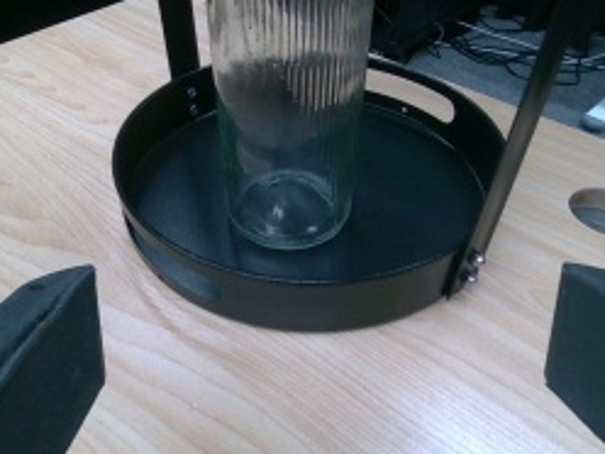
Query: distance camera the spot at pixel (281, 372)
Measure in centimeters.
Result: It's about 26.6 cm away.
Query: I wonder if the spot at pixel (15, 279) is further away from the camera than the spot at pixel (91, 191). Reply YES or NO.
Result: NO
Query: What's the camera depth reading for the spot at pixel (393, 264) (centimeters)?
Result: I'd say 32.3 cm.
